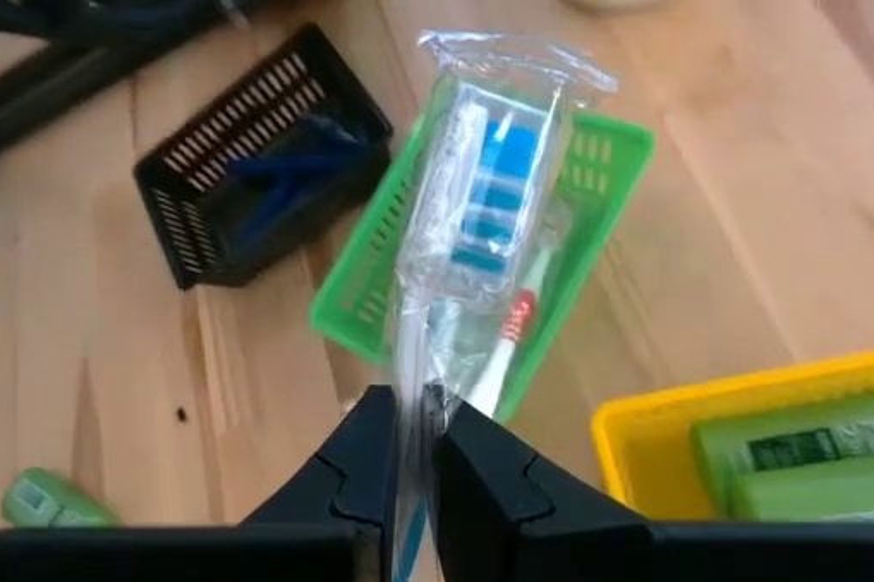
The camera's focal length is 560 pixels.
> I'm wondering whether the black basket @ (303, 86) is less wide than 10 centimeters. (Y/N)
N
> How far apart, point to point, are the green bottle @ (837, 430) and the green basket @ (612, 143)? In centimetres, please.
15.0 centimeters
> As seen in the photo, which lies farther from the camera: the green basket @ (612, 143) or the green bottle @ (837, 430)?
the green basket
